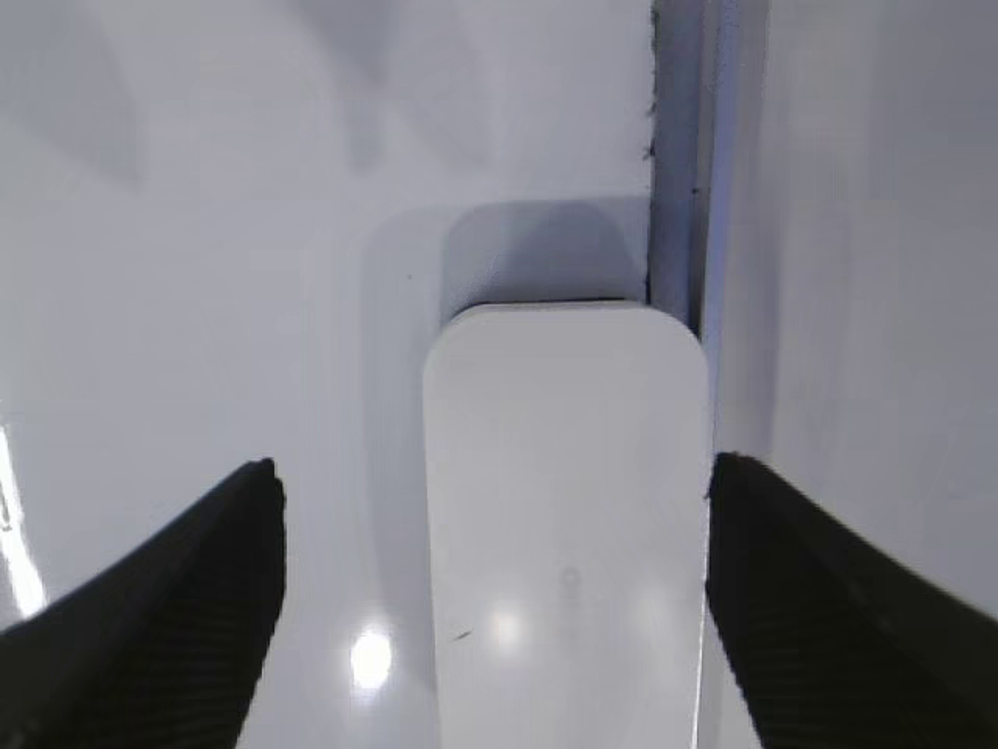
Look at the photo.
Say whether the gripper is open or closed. The gripper is open, with its two fingers spread apart.
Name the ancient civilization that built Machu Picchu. Machu Picchu was built by the Inca.
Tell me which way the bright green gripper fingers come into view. The gripper fingers are black, not bright green, and they come in from the lower left and lower right.
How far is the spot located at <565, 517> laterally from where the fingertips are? Right: 1.7 centimetres
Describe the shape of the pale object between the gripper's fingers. A rectangle with rounded corners
